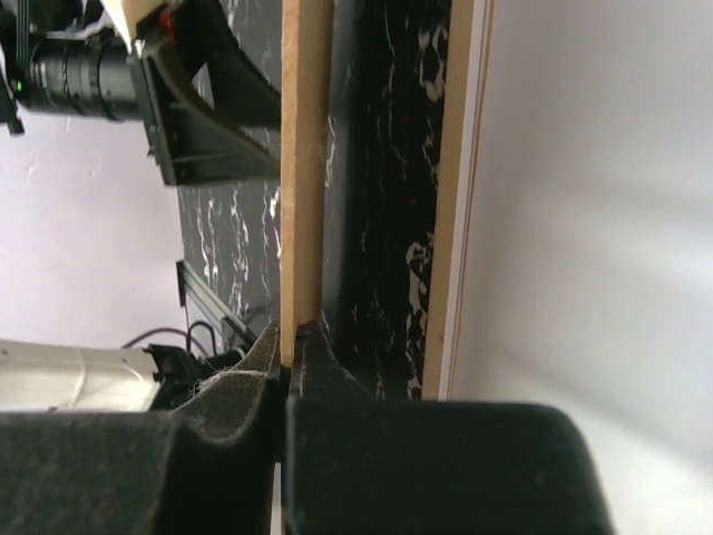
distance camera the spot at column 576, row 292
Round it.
25 cm
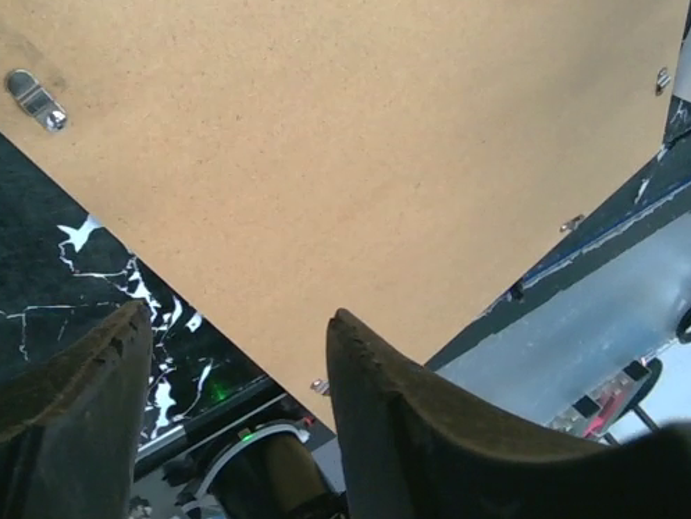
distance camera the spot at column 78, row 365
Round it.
10 cm
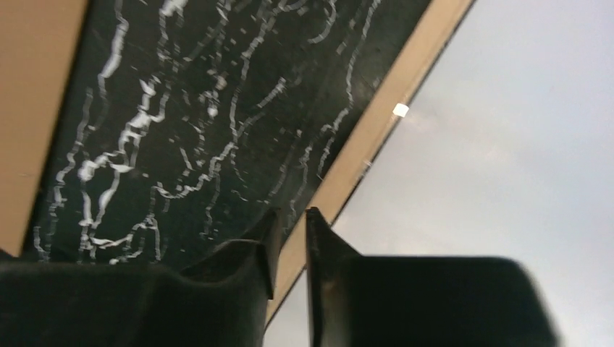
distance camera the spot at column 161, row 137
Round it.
25 cm
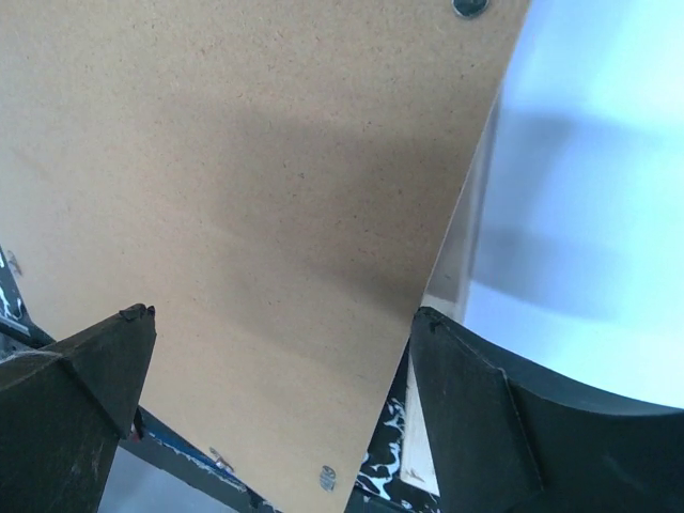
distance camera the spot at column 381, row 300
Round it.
17 cm
